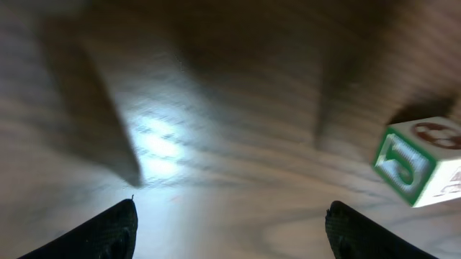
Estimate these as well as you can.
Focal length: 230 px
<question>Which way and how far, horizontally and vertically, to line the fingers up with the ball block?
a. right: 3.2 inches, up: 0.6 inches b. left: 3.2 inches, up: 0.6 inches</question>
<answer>a</answer>
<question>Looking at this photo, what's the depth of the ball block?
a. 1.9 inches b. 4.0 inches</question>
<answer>b</answer>
